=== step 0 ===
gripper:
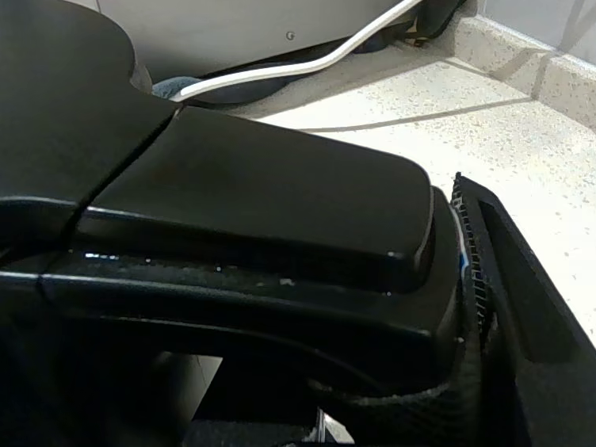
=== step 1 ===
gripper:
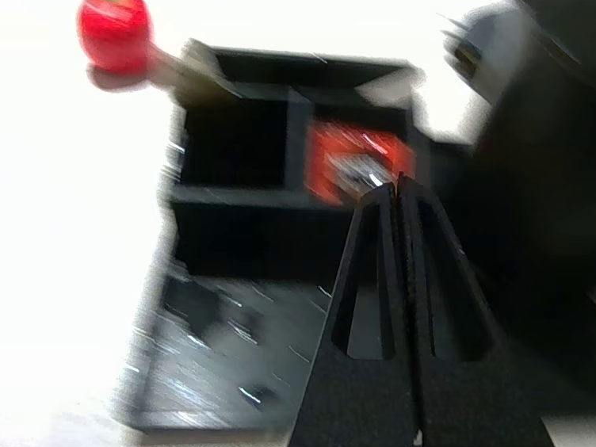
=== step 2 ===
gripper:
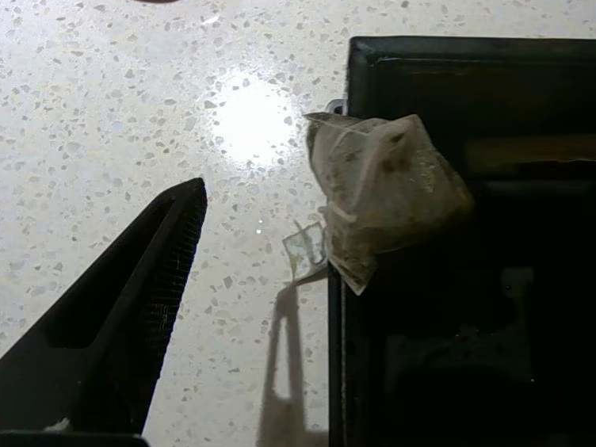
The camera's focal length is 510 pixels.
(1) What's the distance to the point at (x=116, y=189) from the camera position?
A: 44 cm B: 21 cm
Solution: B
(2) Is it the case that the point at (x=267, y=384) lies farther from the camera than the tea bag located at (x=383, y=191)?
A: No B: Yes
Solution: B
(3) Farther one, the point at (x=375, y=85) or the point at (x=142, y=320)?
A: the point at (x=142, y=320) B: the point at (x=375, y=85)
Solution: B
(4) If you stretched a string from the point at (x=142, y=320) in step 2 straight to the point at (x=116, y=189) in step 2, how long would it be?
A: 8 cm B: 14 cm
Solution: B
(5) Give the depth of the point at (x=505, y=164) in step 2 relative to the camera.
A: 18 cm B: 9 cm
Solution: A
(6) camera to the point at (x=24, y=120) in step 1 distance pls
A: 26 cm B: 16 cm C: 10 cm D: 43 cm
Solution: D
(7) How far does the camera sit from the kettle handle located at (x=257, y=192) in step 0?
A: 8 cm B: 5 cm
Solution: A
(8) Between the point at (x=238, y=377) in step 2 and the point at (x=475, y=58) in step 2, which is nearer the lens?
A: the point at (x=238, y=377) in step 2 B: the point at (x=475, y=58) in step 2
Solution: B
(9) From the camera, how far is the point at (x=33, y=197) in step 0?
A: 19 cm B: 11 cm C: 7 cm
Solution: C
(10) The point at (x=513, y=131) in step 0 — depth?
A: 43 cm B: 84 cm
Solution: A
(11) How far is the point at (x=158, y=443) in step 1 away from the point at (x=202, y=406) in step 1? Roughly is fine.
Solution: 3 cm
